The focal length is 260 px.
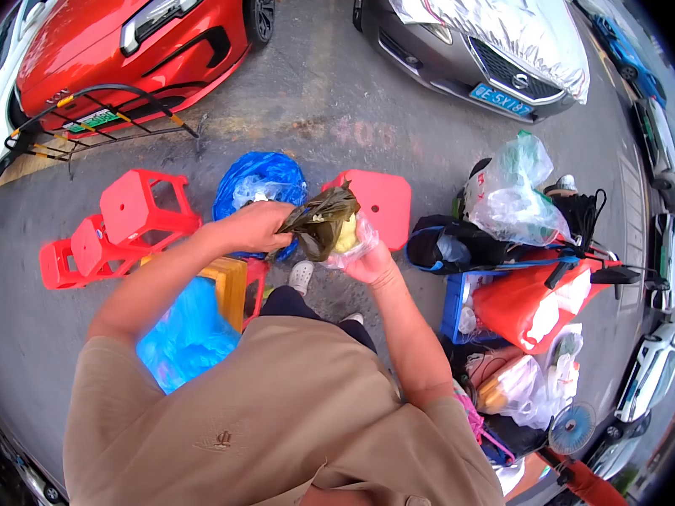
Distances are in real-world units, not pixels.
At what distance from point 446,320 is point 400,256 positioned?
452 mm

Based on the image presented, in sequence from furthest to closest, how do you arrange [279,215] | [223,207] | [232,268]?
[223,207] → [232,268] → [279,215]

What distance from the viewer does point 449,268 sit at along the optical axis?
0.985m

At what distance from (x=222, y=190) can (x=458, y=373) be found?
1433mm

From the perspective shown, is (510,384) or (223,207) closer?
(510,384)

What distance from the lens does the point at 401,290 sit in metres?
0.479

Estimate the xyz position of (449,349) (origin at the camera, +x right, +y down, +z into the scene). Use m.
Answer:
(0.596, 0.500, 1.218)

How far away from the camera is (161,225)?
3.512 feet

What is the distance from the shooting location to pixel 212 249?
1.156 ft

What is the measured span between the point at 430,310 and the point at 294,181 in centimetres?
112.6

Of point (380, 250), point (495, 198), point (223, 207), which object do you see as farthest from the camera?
point (223, 207)

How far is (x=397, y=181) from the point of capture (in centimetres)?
100.7

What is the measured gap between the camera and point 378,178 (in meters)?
0.997

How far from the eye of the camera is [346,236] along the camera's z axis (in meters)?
0.420

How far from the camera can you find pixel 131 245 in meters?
1.033

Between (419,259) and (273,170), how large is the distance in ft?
2.813

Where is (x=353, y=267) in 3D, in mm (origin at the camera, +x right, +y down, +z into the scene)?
(31, 27, 487)

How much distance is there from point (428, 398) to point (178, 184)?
154.2 cm

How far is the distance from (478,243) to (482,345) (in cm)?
44.6

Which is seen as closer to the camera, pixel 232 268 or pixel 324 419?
pixel 324 419

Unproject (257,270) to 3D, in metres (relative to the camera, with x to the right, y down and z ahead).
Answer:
(-0.398, 0.088, 1.262)

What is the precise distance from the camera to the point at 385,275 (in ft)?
1.588
